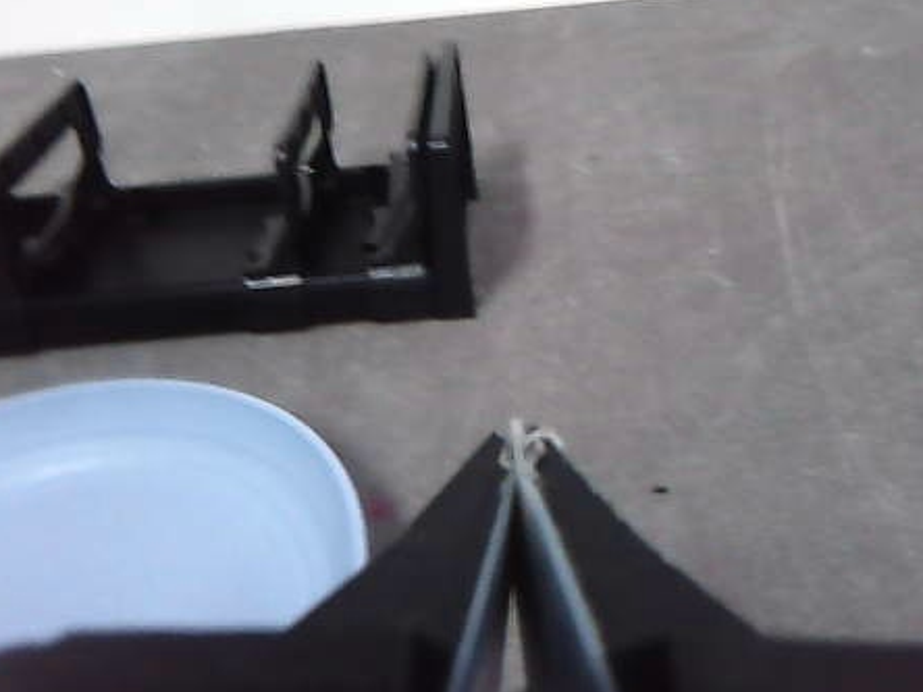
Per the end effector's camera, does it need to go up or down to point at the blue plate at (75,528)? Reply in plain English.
Camera frame says down.
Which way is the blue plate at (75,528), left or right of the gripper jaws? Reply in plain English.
Pretty sure it's left.
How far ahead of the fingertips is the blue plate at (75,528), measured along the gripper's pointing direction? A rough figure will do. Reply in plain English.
Around 135 mm forward.
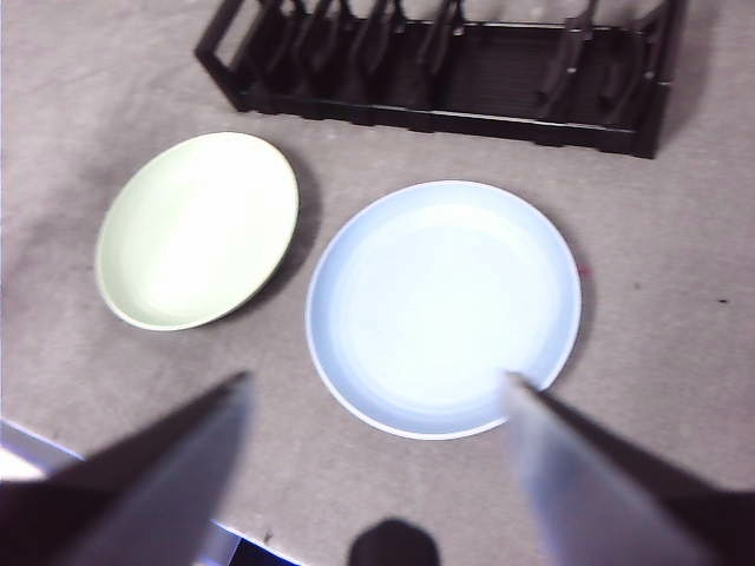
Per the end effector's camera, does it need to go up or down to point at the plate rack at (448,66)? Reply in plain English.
Camera frame says up.
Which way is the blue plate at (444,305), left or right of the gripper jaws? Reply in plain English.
Pretty sure it's right.
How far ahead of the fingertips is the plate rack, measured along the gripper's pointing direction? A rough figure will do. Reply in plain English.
Around 409 mm forward.
